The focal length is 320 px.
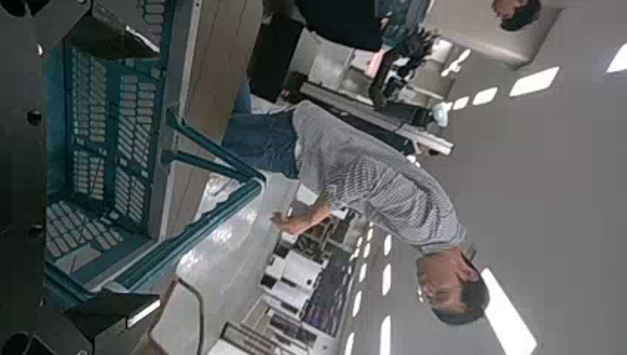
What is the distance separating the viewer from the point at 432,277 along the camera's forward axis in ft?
3.46

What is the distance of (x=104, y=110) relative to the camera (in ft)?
1.19

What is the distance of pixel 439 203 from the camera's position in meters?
0.94

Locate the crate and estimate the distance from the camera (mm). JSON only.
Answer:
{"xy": [95, 148], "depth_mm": 388}

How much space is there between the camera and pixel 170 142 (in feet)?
1.14

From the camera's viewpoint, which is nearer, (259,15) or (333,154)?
(259,15)

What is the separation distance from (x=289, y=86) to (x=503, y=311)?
256.9 centimetres

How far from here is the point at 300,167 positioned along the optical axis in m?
1.09

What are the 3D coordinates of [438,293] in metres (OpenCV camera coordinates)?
(0.402, 0.369, 1.047)

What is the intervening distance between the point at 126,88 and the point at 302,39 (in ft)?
6.74

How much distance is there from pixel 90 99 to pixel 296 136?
2.399 ft

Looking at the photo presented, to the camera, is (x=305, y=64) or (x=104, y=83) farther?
(x=305, y=64)

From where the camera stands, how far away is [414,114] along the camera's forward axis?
2159 mm

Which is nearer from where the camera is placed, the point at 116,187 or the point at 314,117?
the point at 116,187

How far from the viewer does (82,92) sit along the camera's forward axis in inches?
14.27

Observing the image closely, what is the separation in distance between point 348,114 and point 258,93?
0.69m

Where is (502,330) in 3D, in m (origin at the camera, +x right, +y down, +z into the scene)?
(1.529, 1.227, 2.609)

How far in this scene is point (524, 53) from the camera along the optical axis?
470.5 centimetres
